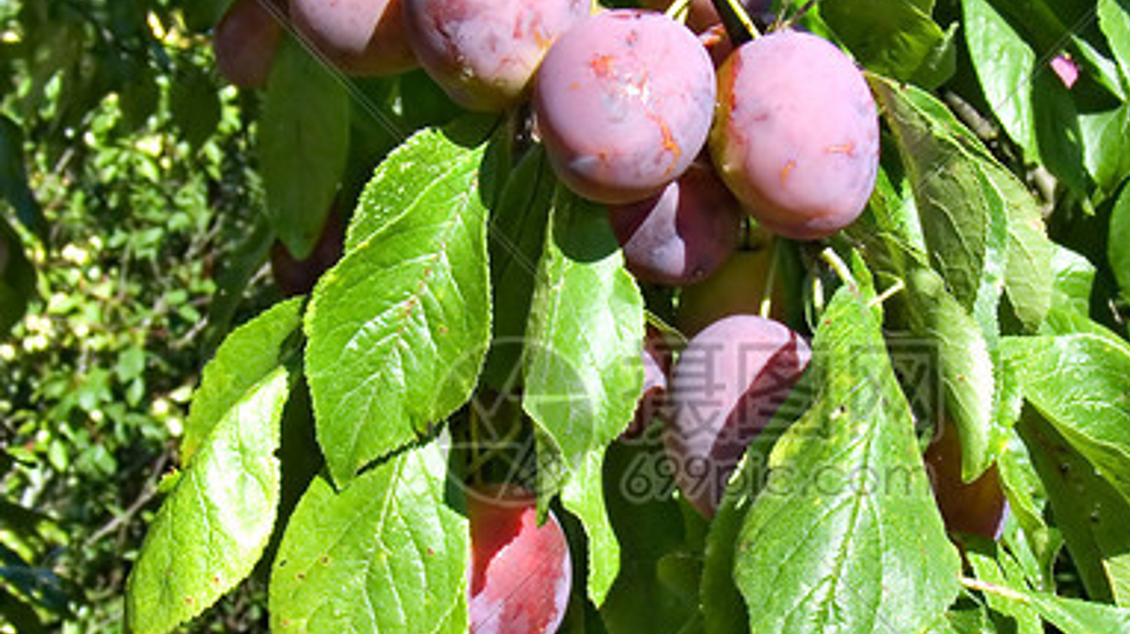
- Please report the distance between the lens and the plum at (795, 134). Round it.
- 51 centimetres
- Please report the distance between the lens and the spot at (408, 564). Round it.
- 52 centimetres
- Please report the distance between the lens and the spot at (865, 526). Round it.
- 48 centimetres
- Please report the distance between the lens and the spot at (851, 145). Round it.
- 51 centimetres
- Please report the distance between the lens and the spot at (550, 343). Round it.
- 50 centimetres
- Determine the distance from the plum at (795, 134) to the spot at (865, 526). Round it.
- 8 centimetres
